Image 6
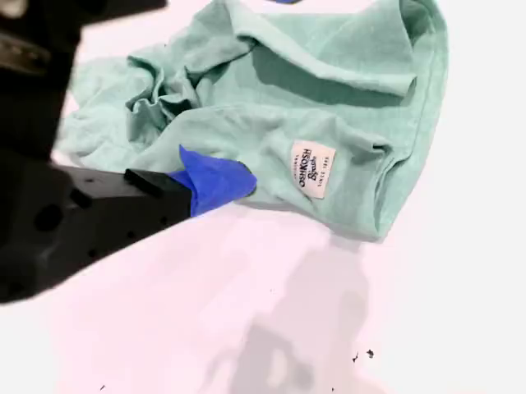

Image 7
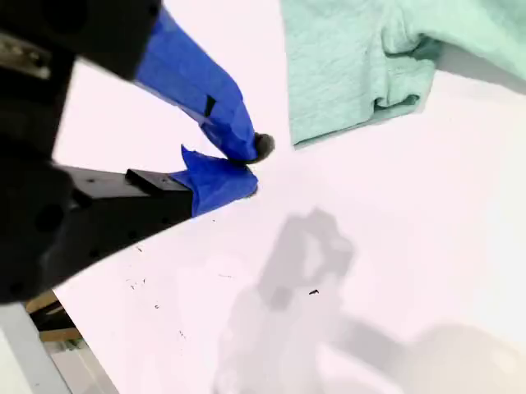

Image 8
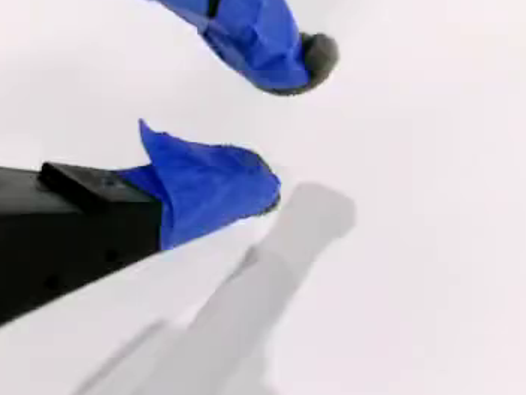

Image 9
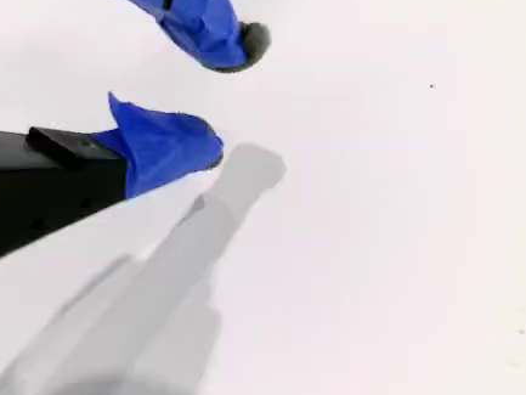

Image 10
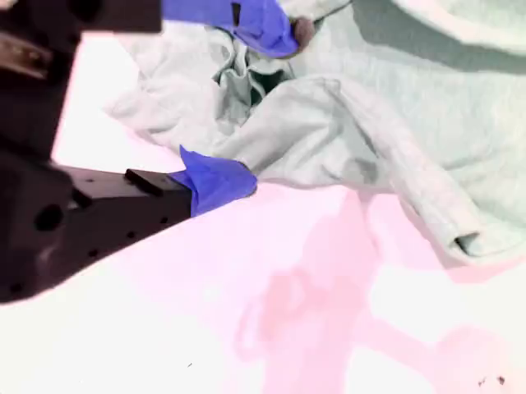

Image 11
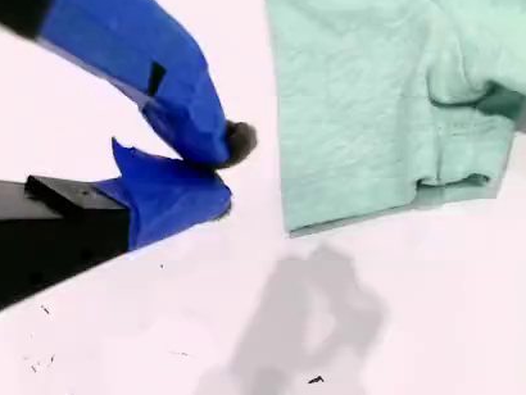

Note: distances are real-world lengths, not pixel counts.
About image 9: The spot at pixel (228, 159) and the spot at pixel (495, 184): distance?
Around 7.4 cm
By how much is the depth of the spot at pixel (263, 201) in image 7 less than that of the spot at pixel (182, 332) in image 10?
7.1 cm
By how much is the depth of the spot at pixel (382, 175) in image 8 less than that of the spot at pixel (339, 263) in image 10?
2.8 cm
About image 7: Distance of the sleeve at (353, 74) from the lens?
Around 13.9 cm
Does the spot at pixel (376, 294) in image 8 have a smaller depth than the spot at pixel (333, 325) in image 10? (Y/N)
Y
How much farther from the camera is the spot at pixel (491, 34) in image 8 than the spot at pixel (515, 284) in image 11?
2.1 cm
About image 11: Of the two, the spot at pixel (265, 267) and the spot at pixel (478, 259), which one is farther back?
The spot at pixel (265, 267)
